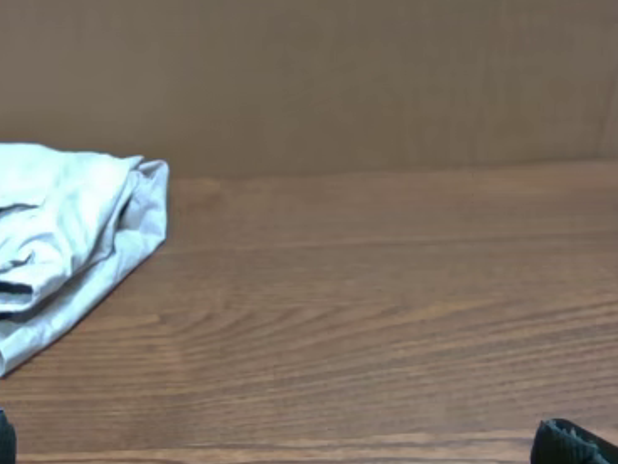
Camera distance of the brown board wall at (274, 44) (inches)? 21.5 in
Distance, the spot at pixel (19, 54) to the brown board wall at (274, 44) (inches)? 10.0 in
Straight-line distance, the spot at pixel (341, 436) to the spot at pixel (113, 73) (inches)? 16.8 in
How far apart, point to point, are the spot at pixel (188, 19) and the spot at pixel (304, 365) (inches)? 14.1 in
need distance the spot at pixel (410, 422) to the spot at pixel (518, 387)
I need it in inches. 2.9 in
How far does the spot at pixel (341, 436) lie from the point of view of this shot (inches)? 11.8 in
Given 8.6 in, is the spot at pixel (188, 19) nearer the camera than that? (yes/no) no
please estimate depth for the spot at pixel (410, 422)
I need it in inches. 12.1 in
